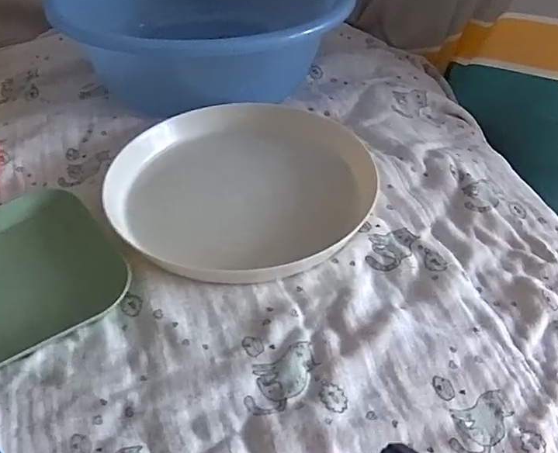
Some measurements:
Camera-to-pixel x=403, y=133 range?
[A] 0.749m [B] 0.474m [C] 1.186m
Answer: B
Say whether pixel x=246, y=145 is located less than 0.71m from the camera that shot this.
[A] No [B] Yes
Answer: B
From the camera's point of view, which is nearer: pixel x=33, y=215 or pixel x=337, y=326?
[A] pixel x=33, y=215 [B] pixel x=337, y=326
Answer: B
